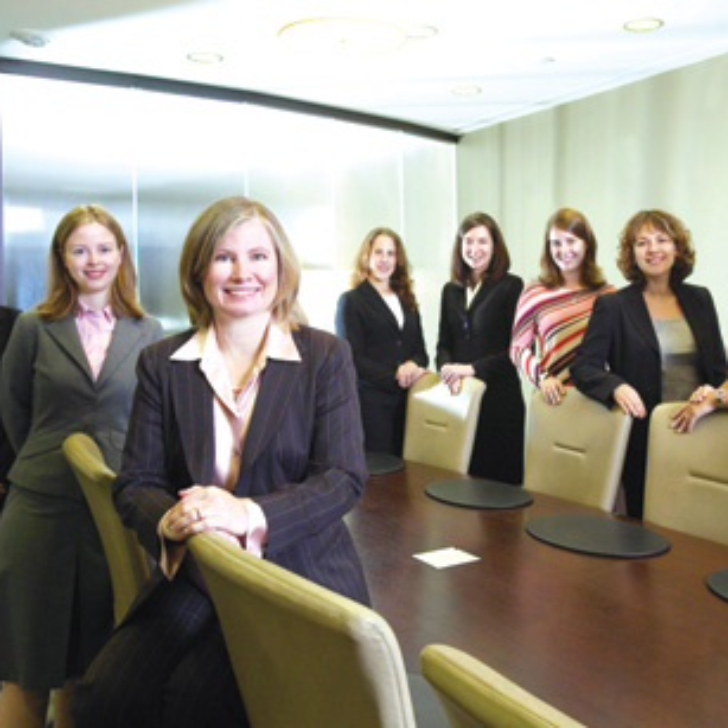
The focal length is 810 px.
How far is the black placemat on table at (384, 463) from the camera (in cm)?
310.7
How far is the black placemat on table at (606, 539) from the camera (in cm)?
208.6
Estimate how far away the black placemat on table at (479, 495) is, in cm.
255.3
